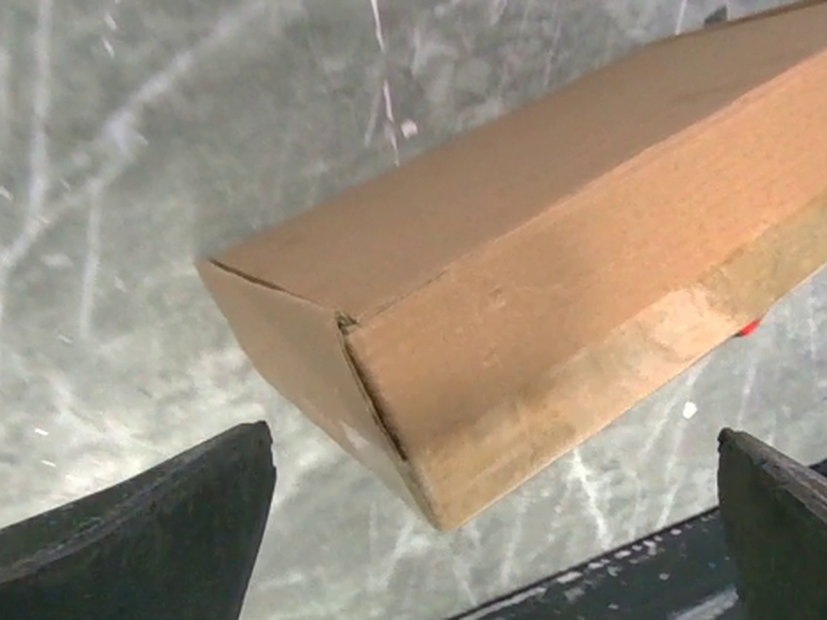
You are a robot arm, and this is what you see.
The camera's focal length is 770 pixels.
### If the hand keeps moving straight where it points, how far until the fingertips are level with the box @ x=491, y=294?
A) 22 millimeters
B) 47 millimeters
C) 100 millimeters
B)

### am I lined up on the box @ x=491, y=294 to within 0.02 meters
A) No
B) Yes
B)

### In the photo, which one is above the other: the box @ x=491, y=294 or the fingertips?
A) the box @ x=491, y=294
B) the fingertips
A)

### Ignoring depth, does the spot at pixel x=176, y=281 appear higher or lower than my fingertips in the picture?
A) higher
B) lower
A)

